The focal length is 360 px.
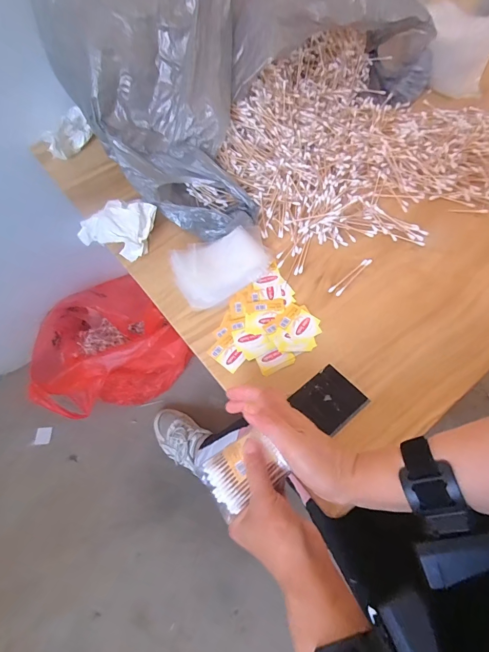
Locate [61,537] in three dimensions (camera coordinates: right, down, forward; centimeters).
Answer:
(-42.0, 48.5, 82.2)

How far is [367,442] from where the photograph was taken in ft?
1.202

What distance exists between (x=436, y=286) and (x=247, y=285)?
0.787 ft

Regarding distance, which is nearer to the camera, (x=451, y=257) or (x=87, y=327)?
(x=451, y=257)

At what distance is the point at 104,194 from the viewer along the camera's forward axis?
1.978ft

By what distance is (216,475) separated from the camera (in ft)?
1.136

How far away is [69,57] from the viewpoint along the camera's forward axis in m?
0.501

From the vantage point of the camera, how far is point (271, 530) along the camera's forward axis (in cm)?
29.5

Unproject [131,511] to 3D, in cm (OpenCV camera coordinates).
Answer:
(-26.4, 43.5, 84.2)

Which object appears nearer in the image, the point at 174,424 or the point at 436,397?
the point at 436,397

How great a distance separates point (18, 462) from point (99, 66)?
3.020 feet

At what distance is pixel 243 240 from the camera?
482 mm

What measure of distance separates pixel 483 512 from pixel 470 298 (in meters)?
0.271

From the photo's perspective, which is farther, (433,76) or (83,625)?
(83,625)

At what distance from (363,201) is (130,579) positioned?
34.56 inches

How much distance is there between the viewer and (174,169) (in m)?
0.513

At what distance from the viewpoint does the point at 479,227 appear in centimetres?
49.3

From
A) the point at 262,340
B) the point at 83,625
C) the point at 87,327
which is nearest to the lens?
the point at 262,340

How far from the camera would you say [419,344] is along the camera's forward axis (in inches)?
16.37

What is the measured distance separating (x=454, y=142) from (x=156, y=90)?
44.4 cm

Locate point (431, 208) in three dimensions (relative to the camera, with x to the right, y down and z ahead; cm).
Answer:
(26.9, -16.9, 51.4)

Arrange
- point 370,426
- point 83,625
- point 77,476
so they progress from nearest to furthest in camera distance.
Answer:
point 370,426
point 83,625
point 77,476

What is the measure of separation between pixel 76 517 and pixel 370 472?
2.689 feet
